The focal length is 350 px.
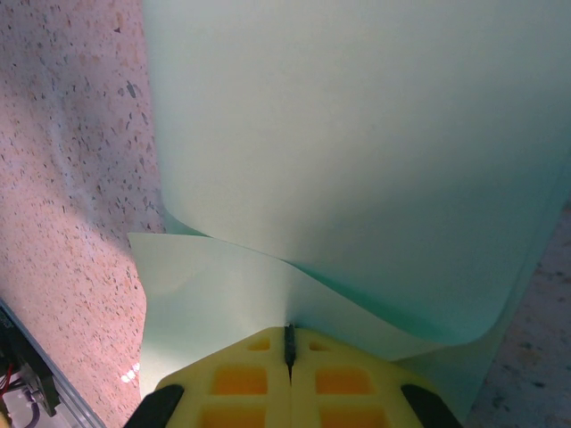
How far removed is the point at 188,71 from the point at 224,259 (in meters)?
0.050

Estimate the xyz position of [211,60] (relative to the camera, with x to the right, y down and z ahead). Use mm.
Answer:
(-17, -36, 80)

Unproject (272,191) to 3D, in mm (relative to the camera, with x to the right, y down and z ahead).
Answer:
(-3, -6, 82)

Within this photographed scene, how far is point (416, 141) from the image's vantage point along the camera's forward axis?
0.191 feet

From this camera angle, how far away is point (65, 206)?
0.546 ft

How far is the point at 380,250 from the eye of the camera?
0.227 feet

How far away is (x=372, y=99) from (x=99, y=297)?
17.3cm

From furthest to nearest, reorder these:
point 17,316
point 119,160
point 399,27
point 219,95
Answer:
point 17,316 > point 119,160 > point 219,95 > point 399,27

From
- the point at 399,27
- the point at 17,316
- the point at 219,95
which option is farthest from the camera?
the point at 17,316

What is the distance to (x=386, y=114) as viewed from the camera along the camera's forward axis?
6.0 centimetres

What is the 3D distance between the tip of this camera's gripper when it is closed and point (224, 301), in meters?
0.025

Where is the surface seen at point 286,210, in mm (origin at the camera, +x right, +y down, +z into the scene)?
(0, -2, 81)

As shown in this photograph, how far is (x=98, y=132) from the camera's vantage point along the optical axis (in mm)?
124

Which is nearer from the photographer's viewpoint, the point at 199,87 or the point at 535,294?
the point at 535,294

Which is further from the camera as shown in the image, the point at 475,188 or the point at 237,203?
the point at 237,203

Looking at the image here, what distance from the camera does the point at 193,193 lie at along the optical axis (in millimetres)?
101

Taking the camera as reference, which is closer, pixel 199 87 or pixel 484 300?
pixel 484 300

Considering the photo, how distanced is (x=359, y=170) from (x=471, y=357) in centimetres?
4.1

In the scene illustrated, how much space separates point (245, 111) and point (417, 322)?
0.190ft

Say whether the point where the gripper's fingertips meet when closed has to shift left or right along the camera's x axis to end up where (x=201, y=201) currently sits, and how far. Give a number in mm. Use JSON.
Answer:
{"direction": "left", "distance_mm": 26}

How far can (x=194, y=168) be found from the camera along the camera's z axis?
0.096 meters

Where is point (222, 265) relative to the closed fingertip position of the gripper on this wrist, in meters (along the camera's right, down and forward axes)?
(-0.020, -0.021, 0.007)

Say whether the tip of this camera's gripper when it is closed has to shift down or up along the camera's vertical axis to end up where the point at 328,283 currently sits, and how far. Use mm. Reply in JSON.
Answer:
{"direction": "up", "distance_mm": 20}

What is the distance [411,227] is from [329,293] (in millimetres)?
26

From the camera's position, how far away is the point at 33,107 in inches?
5.98

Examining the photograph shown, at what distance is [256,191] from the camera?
8.5 centimetres

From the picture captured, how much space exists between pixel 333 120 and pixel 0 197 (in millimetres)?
263
